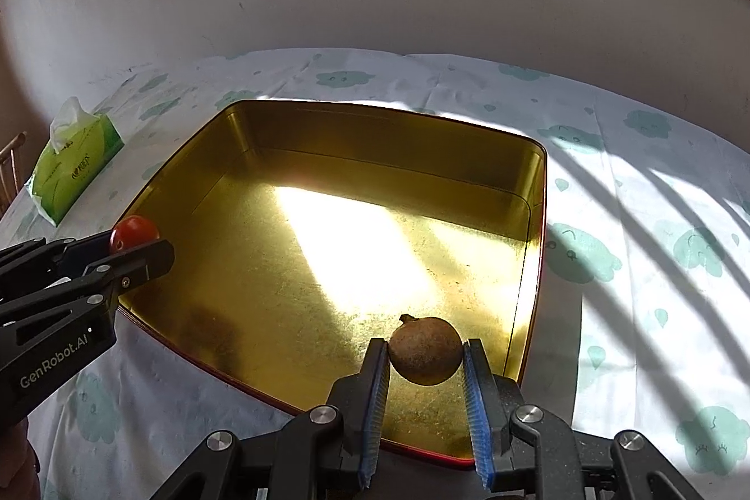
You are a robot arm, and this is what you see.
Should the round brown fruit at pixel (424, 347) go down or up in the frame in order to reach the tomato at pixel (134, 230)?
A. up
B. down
A. up
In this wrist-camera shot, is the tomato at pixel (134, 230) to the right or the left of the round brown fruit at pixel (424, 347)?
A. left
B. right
A. left
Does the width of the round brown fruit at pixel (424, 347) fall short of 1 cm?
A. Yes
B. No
B. No
